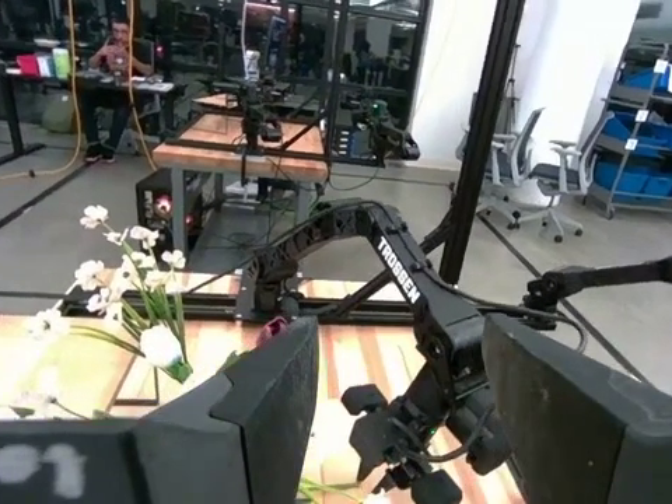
Which lies at the greater depth: the spot at pixel (371,79) or the spot at pixel (529,63)?
=> spot at pixel (371,79)
Which lies at the greater depth: the spot at pixel (588,308) or the spot at pixel (629,98)?
=> spot at pixel (629,98)
Which lies at the greater depth: the spot at pixel (633,73) or the spot at pixel (157,177)?
=> spot at pixel (633,73)
